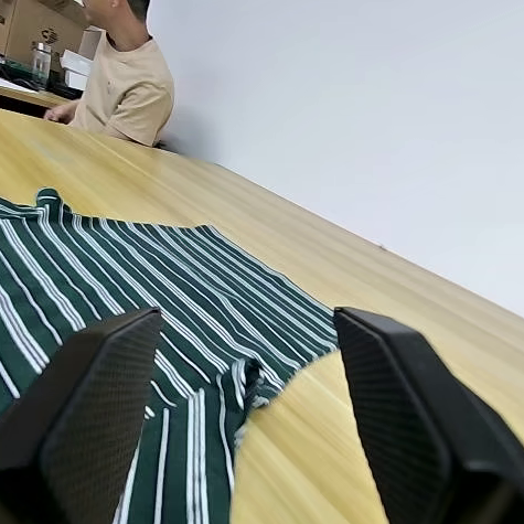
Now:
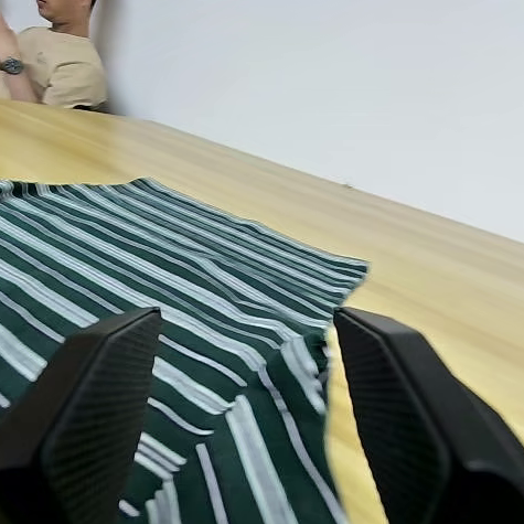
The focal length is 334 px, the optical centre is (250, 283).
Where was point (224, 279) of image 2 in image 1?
[234, 315]
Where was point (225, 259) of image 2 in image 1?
[242, 300]
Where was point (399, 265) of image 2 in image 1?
hidden
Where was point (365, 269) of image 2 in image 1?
hidden
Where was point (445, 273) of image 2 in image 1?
[439, 345]
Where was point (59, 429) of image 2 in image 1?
on the gripper
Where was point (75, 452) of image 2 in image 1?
on the gripper
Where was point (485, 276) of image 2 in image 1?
[481, 355]
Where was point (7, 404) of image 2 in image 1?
hidden
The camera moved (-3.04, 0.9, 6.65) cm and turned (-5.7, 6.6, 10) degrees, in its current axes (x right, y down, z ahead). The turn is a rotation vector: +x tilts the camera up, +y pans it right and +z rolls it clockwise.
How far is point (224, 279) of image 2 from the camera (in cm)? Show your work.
Match in image 1: (234, 315)
Lens distortion: small
Corrected for the turn = (234, 315) rotated by (5.7, -6.6, -10) degrees = (198, 288)
Shift in x = 198 − 224 = -26 px
Pixels from centre = 198 − 250 = -52 px
Depth = (focal length × move right − pixels from centre × move ahead) / shift = (334 × (-3.04) − (-52) × 6.65) / (-26) = (-1015.36 − (-345.8)) / (-26) = -669.56 / (-26) = 25.8 cm
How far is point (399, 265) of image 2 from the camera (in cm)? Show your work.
Match in image 1: hidden, so can't triangulate
Depth ≈ 38.4 cm
